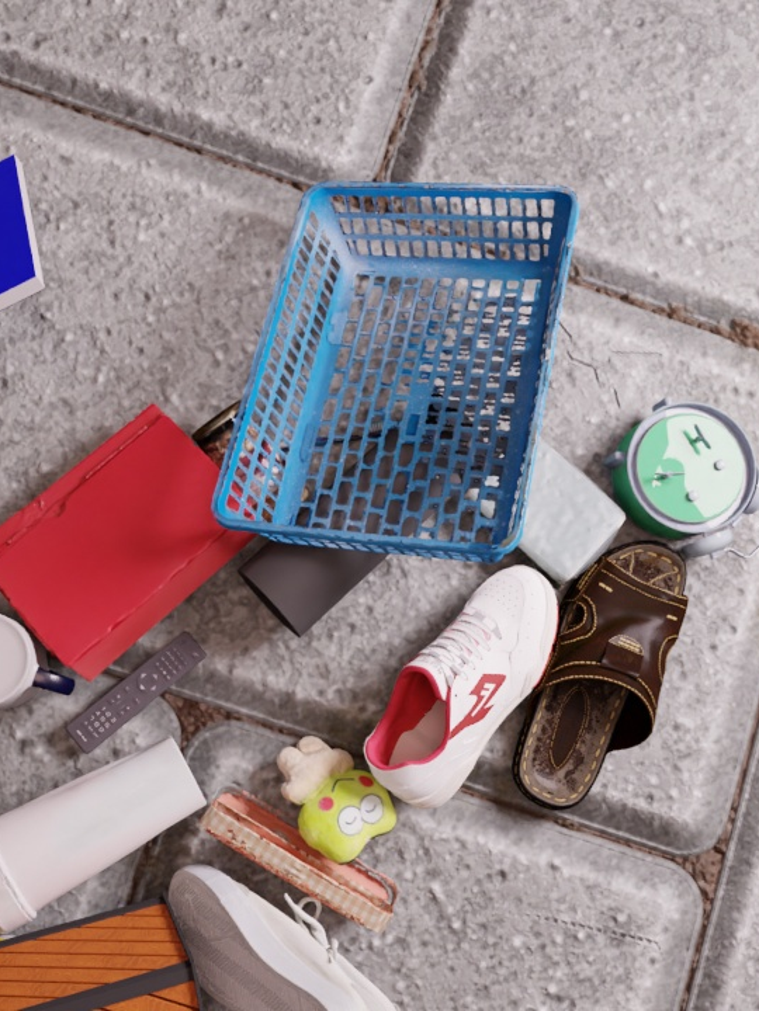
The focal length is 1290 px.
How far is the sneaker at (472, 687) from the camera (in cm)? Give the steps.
Opposite edges: (545, 578), (386, 789)
Physical size across the view ≈ 23.1 cm
Size in the image = sqrt((545 - 386)^2 + (789 - 578)^2) = 264 px
Distance from the camera = focal length * physical size / size in the image = 1290 * 23.1 / 264 = 112.9 cm
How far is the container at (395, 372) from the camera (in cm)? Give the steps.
Opposite edges: (426, 183), (361, 550)
Physical size across the view ≈ 32.3 cm
Size in the image = sqrt((426 - 361)^2 + (550 - 183)^2) = 373 px
Distance from the camera = focal length * physical size / size in the image = 1290 * 32.3 / 373 = 111.7 cm
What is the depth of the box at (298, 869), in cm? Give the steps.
Opposite edges: (210, 803), (393, 912)
Physical size across the view ≈ 18.4 cm
Size in the image = sqrt((393 - 210)^2 + (912 - 803)^2) = 213 px
Distance from the camera = focal length * physical size / size in the image = 1290 * 18.4 / 213 = 111.4 cm
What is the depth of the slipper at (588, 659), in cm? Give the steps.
Opposite edges: (648, 542), (561, 809)
Physical size across the view ≈ 25.4 cm
Size in the image = sqrt((648 - 561)^2 + (809 - 542)^2) = 281 px
Distance from the camera = focal length * physical size / size in the image = 1290 * 25.4 / 281 = 116.6 cm
